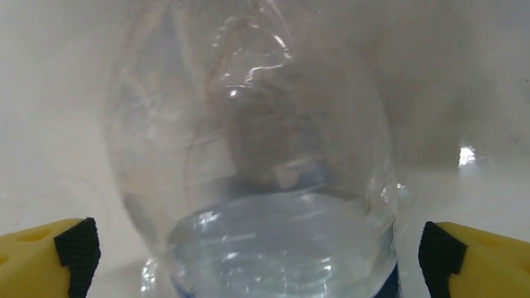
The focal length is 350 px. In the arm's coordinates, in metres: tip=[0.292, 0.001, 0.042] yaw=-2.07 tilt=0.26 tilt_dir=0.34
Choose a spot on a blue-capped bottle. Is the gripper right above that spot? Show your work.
Blue-capped bottle: pixel (247, 134)
Spot straight below the gripper: (264, 219)
Error right in the image ≈ -0.007 m
Error up in the image ≈ 0.022 m
Image right, in the arm's axes = (cos(yaw), sin(yaw)) = (cos(-2.07), sin(-2.07)) = (-0.479, -0.878)
Image up, in the arm's axes = (-sin(yaw), cos(yaw)) = (0.878, -0.479)
Move = error right × image right + error up × image up = -0.007 × (-0.479, -0.878) + 0.022 × (0.878, -0.479) = (0.023, -0.004) m
New position = tip + move = (0.292, 0.001) + (0.023, -0.004) = (0.315, -0.003) m
Distance to move = √(0.023² + (-0.004)²) = 0.023 m
Lined up (within 0.02 m)? 0.023 ≥ 0.02, so no
